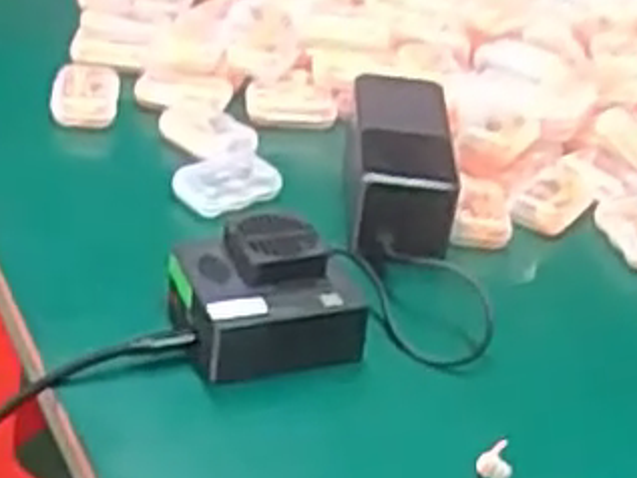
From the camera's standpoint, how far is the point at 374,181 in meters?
0.639

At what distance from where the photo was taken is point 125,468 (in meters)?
0.512

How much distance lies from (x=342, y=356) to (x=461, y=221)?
0.138 m

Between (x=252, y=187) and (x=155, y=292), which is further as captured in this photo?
(x=252, y=187)

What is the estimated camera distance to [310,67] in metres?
0.788

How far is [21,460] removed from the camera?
4.223ft

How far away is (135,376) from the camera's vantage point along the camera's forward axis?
0.554 meters

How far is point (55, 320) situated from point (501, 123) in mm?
286

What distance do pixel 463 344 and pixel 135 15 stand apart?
0.384 m

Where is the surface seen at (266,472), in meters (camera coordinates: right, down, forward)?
(-0.022, 0.097, 0.506)

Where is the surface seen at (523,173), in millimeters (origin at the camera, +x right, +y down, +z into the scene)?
(121, -38, 729)

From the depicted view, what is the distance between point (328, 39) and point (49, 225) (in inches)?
8.58

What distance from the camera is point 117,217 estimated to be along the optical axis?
685 mm

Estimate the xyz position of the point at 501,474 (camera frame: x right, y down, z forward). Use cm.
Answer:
(7.8, 10.1, 51.9)

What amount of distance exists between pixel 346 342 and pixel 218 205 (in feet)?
0.455

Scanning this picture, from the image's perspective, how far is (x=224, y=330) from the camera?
549mm

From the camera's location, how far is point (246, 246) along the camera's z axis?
0.579 m

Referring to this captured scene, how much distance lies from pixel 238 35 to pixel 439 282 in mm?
253

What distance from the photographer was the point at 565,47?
0.844m
